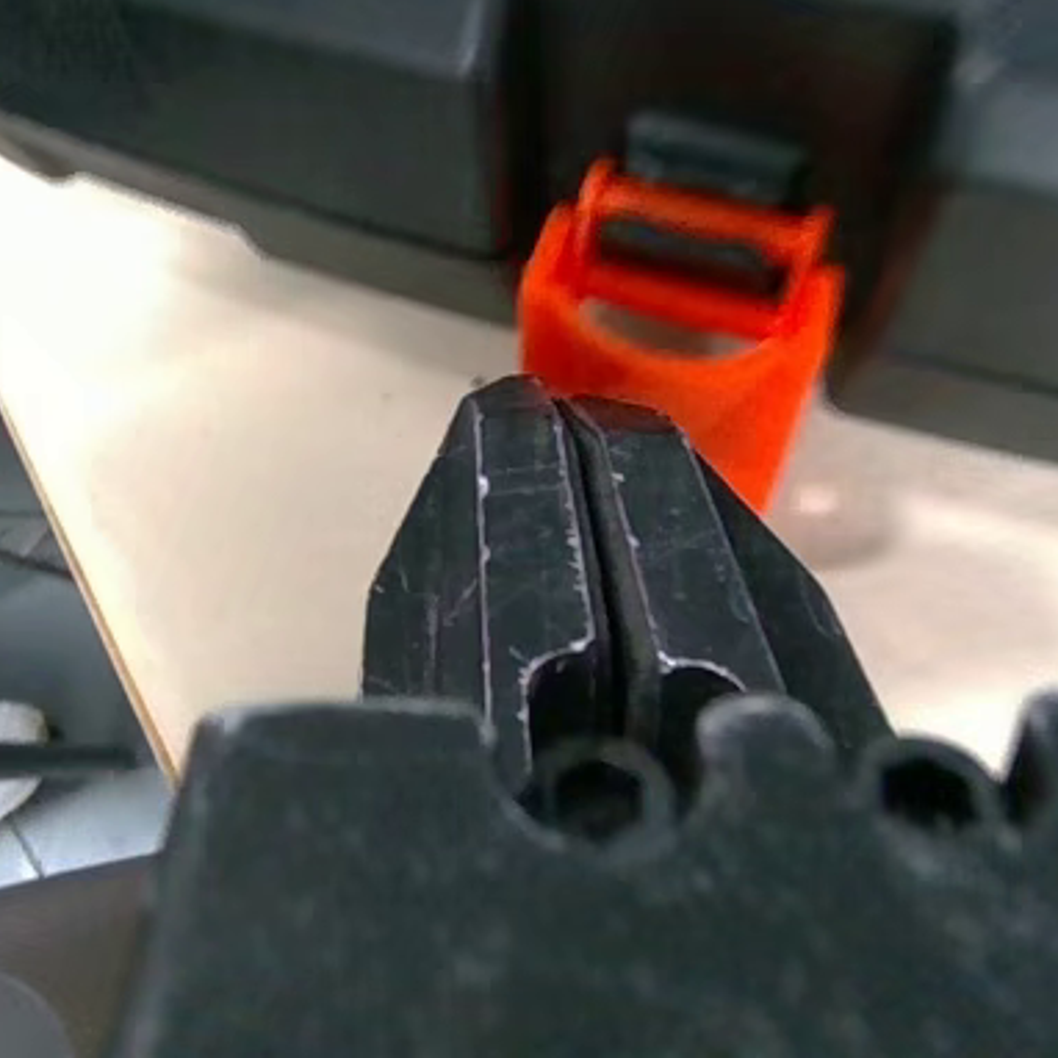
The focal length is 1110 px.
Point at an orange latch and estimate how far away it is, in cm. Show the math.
Location: (677, 317)
Edge pixels: (527, 258), (820, 374)
Apparent size = √((820 - 527)² + (374 - 258)²) = 315 px
Real size ≈ 2.7 cm
Depth = focal length × real size / apparent size = 1110 × 2.7 / 315 = 9.5 cm
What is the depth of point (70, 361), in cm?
15.6
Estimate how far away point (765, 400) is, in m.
0.10
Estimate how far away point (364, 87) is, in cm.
9.1
